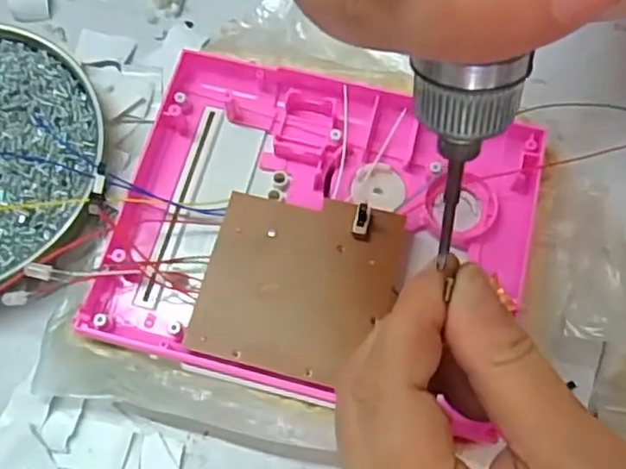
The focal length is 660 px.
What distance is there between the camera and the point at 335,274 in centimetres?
26.1

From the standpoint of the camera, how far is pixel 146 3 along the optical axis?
355mm

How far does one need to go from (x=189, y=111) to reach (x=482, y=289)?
0.171m

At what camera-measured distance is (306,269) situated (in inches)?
10.34

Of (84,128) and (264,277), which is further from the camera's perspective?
(84,128)

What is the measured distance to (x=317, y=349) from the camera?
250 millimetres

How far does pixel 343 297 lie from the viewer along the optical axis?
258 mm

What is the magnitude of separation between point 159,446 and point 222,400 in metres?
0.045

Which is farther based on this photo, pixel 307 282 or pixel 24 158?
pixel 24 158

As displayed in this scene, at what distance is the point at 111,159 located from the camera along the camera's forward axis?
321 mm

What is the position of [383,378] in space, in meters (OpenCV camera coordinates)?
(0.018, 0.036, 0.166)

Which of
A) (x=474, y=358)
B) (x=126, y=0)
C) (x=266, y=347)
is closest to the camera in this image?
(x=474, y=358)

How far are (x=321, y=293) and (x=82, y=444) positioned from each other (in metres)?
0.118

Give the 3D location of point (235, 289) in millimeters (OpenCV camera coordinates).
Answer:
(-31, 22, 260)

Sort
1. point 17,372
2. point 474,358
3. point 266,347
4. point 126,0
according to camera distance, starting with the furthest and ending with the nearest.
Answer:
point 126,0 > point 17,372 > point 266,347 > point 474,358

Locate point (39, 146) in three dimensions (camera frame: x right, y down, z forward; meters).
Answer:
(-0.129, -0.041, 0.311)

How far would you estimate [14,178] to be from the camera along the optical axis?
0.310 metres

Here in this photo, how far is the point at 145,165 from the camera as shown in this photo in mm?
285

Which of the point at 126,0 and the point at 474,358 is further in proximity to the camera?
the point at 126,0

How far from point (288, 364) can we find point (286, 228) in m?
0.055

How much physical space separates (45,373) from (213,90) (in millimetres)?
139

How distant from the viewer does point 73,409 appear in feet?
0.902
